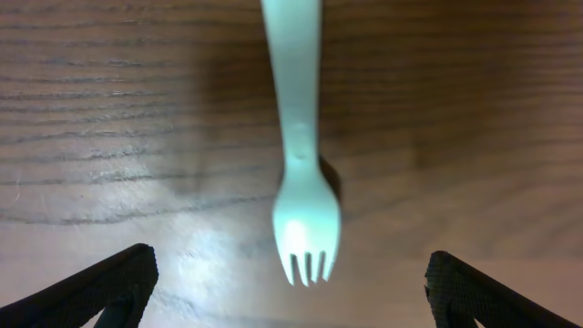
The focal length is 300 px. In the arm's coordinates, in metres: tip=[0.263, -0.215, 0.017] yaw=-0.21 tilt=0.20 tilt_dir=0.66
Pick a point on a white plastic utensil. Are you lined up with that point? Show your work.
White plastic utensil: pixel (306, 208)
Going straight down, the gripper lands at: (280, 232)
Error right in the picture ≈ 0.010 m
Error up in the picture ≈ 0.010 m
Picture right, in the arm's axes = (cos(yaw), sin(yaw)) = (cos(-0.21), sin(-0.21)) = (0.978, -0.208)
Picture up, in the arm's axes = (-sin(yaw), cos(yaw)) = (0.208, 0.978)
Move = error right × picture right + error up × picture up = 0.010 × (0.978, -0.208) + 0.010 × (0.208, 0.978) = (0.012, 0.008) m
Target = tip + move = (0.263, -0.215) + (0.012, 0.008) = (0.275, -0.207) m
Length of the move = √(0.012² + 0.008²) = 0.014 m
Lined up (within 0.02 m)? 0.014 < 0.02, so yes
